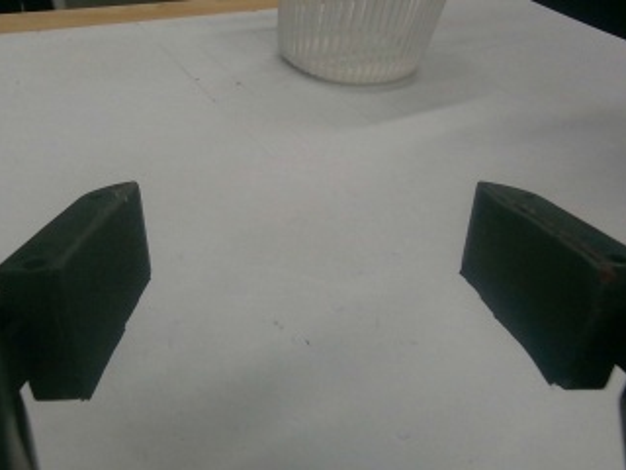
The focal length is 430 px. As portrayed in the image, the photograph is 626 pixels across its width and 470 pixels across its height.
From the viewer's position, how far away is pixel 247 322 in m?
0.170

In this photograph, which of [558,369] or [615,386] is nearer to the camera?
[558,369]

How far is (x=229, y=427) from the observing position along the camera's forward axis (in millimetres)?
141

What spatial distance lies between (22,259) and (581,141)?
1.235 ft

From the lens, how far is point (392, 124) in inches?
12.04

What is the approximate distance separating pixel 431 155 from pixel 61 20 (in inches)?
12.88

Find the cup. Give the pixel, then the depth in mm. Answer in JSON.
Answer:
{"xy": [360, 38], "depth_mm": 307}

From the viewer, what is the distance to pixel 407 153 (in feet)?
0.922

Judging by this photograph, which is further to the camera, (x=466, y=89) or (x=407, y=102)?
(x=466, y=89)

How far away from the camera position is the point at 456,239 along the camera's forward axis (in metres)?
0.229

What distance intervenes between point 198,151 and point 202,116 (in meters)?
0.039

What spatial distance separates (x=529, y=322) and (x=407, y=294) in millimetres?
110

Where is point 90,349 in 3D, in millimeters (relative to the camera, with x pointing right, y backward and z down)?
(-40, -74, 21)

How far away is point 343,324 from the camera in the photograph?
178 mm

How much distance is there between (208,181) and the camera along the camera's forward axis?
0.748 ft

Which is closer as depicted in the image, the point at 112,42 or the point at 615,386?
the point at 615,386

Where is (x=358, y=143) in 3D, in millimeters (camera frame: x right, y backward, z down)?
(29, -280, -59)

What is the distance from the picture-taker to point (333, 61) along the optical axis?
32.0 centimetres
